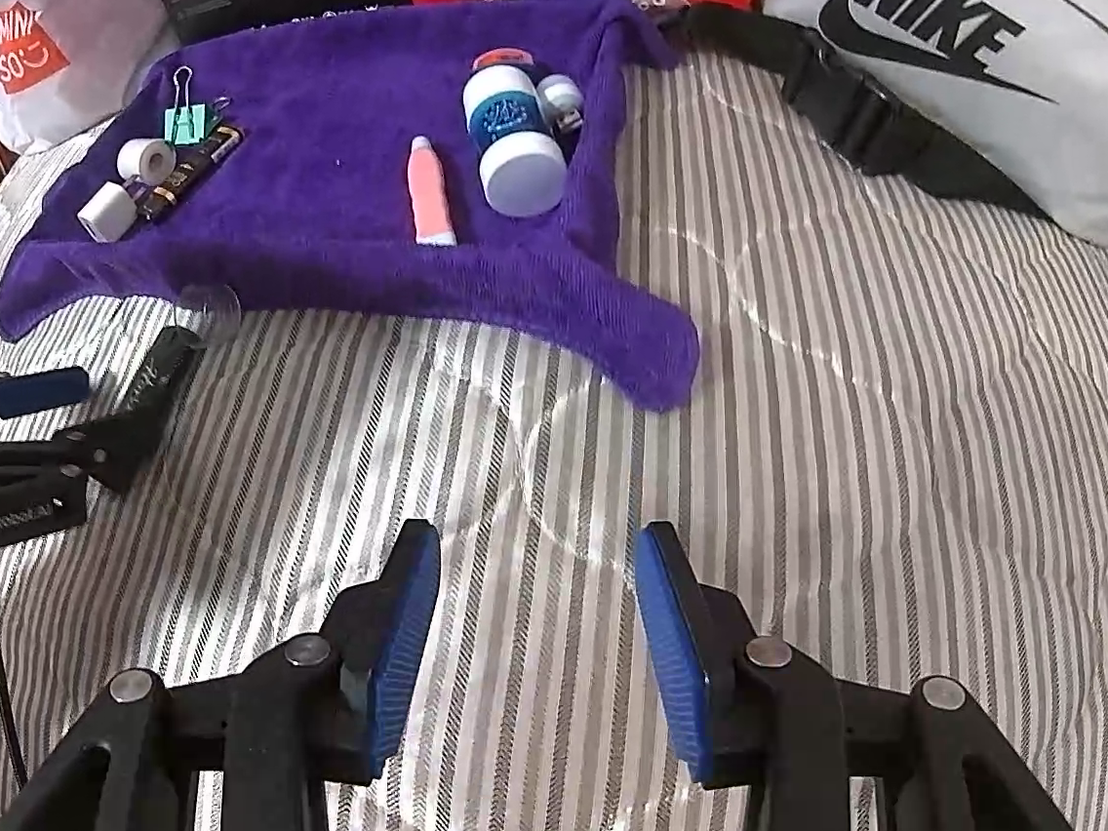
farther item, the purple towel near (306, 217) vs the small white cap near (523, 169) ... The purple towel.
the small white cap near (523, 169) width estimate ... 3.4 centimetres.
